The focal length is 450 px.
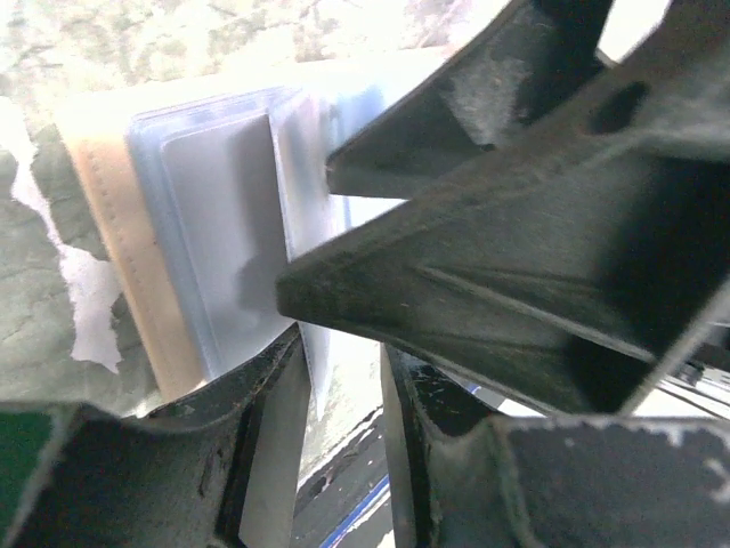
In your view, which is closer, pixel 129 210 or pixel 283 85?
pixel 129 210

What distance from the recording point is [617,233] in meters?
0.077

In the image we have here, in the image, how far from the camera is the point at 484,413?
0.249ft

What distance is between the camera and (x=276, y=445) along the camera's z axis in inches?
3.66

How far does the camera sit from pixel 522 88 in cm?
13.3

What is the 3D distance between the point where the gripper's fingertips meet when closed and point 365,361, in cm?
7.8

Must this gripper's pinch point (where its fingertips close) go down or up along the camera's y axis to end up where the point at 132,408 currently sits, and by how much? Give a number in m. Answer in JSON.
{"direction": "down", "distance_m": 0.021}

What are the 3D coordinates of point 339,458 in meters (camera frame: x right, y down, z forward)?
(-0.013, 0.095, 0.233)

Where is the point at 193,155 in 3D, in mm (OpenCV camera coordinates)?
(-47, -33, 122)

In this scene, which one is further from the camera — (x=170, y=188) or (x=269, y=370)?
(x=170, y=188)

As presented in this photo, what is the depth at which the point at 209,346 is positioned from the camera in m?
0.144

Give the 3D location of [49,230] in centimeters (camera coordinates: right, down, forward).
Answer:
(-7.4, -1.1, 10.5)

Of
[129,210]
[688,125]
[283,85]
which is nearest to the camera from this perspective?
[688,125]

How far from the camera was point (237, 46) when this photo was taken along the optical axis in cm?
12.5

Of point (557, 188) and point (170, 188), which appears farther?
point (170, 188)

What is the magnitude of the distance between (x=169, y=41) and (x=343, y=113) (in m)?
0.064

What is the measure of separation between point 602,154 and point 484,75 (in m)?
0.083

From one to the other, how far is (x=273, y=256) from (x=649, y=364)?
0.362ft

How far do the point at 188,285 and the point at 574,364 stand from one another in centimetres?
10.6

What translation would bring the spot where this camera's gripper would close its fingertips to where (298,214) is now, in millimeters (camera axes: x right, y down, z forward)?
(-24, -40, 4)

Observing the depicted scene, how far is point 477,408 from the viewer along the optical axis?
0.078 metres

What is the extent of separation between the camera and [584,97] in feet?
0.221

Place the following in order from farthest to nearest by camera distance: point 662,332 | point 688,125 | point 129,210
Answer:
1. point 129,210
2. point 662,332
3. point 688,125

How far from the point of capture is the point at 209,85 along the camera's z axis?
122mm

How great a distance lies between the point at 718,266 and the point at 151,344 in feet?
0.445

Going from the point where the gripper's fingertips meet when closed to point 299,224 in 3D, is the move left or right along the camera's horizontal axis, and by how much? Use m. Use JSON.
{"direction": "left", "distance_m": 0.024}

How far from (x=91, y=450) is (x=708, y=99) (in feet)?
0.242
